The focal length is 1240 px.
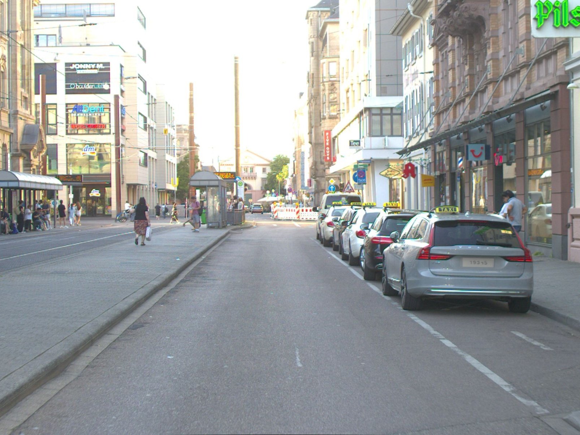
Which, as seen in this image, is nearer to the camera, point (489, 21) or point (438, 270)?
point (438, 270)

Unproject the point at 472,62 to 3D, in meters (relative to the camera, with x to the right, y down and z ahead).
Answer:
(6.63, -5.59, 45.15)

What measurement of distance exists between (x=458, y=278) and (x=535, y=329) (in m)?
1.69

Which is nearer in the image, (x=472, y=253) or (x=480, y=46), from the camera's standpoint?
(x=472, y=253)

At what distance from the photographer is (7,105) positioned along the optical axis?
77.4m

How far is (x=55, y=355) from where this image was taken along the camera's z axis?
37.1ft

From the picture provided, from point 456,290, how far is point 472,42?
2890 cm

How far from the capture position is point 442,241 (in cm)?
1760

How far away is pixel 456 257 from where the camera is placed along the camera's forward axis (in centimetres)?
1753

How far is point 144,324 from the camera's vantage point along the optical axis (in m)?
15.8

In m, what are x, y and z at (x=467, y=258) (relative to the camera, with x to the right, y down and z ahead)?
(2.50, 0.57, 17.51)

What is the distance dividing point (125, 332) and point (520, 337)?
4775 mm

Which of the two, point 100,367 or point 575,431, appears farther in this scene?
point 100,367

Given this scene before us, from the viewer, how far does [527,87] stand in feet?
115

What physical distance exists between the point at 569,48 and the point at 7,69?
5482 centimetres

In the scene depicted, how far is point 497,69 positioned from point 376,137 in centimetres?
3748

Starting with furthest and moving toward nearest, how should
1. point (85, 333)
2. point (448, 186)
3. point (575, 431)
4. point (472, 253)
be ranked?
point (448, 186) → point (472, 253) → point (85, 333) → point (575, 431)

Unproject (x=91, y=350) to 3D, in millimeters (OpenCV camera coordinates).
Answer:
(-1983, 1322, 12390)

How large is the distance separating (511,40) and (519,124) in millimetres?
3321

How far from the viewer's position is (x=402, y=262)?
2050cm

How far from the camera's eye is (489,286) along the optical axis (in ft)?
57.2

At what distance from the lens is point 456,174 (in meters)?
47.8

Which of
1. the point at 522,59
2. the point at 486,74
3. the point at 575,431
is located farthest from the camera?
the point at 486,74
